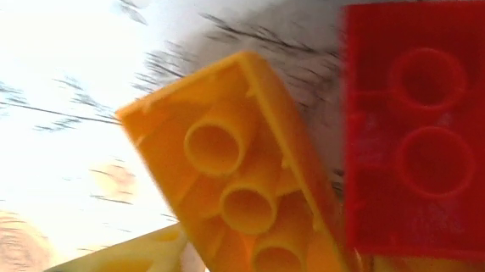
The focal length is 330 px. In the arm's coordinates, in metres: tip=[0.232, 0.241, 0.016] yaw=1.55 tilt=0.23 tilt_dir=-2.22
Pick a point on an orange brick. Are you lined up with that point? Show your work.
Orange brick: at (246, 201)
Spot straight below the gripper: (278, 233)
Offset right in the image: about -0.003 m
Offset up in the image: about 0.021 m
Image right, in the arm's axes = (cos(yaw), sin(yaw)) = (cos(1.55), sin(1.55)) = (0.021, 1.000)
Image up, in the arm's axes = (-sin(yaw), cos(yaw)) = (-1.000, 0.021)
Move = offset right * image right + offset up * image up = -0.003 * (0.021, 1.000) + 0.021 * (-1.000, 0.021) = (-0.021, -0.003) m
Goal = tip + move = (0.232, 0.241) + (-0.021, -0.003) = (0.211, 0.238) m
Length of the move = sqrt((-0.021)^2 + (-0.003)^2) = 0.021 m
Lined up (within 0.02 m)? 0.021 >= 0.02, so no
